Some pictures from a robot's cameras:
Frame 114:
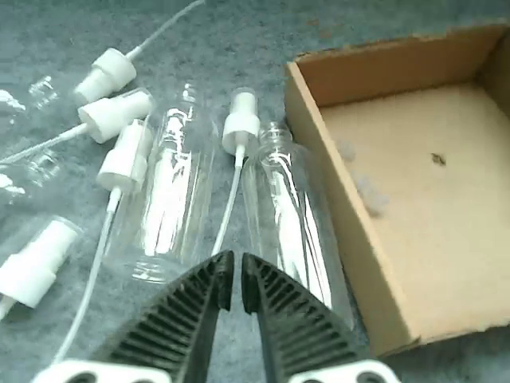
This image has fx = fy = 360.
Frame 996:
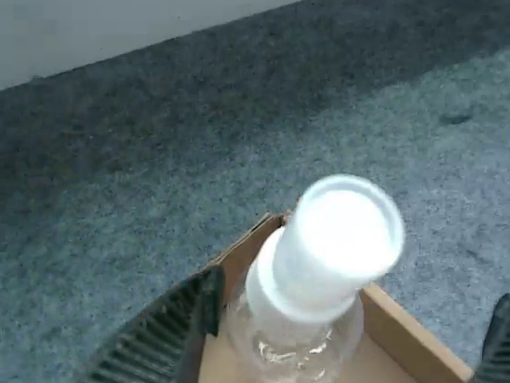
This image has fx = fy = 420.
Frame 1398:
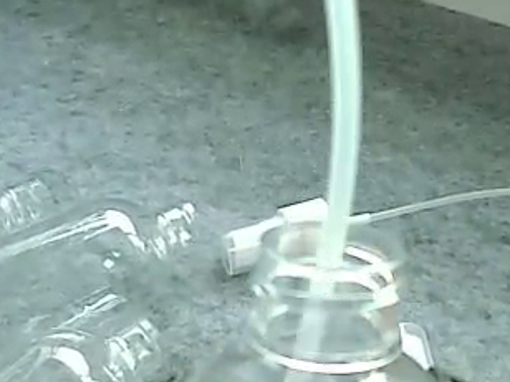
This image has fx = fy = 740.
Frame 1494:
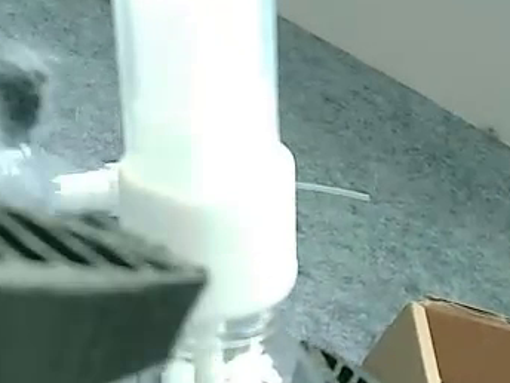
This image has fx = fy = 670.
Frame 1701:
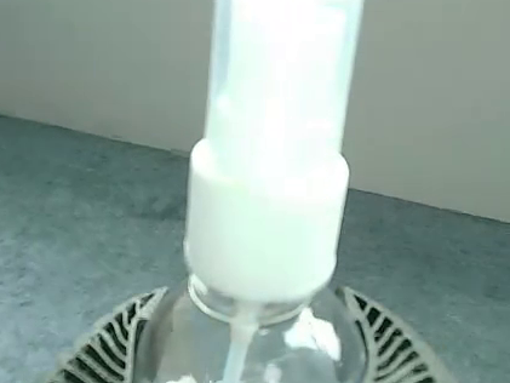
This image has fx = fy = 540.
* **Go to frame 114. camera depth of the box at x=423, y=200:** 8.2 in
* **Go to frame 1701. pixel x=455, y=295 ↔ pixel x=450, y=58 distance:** 6.6 in
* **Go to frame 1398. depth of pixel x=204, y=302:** 10.5 in
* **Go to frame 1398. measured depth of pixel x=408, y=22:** 17.6 in
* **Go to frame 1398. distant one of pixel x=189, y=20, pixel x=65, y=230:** pixel x=189, y=20
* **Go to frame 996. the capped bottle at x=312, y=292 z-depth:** 2.8 in
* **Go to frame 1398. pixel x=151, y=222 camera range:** 11.8 in
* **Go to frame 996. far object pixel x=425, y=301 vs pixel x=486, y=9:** pixel x=486, y=9
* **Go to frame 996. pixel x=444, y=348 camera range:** 6.0 in
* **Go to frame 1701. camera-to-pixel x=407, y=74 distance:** 16.2 in
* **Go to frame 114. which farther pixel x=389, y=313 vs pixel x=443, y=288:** pixel x=443, y=288
